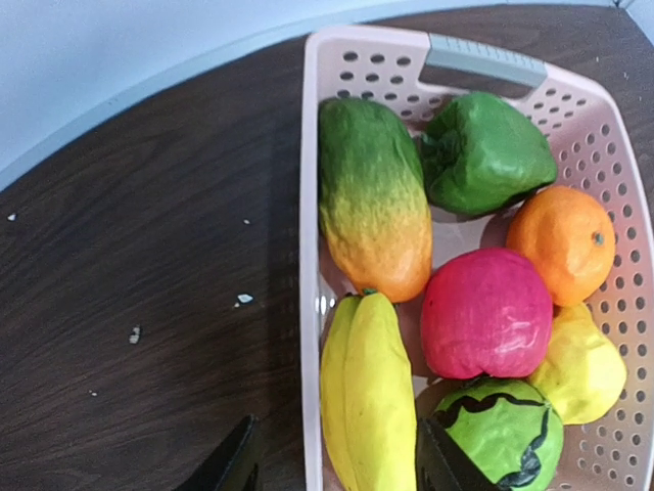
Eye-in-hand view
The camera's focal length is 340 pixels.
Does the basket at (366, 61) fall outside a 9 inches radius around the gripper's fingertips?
no

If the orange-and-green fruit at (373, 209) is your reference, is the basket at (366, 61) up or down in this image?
up

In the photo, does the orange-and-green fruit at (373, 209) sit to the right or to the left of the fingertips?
right

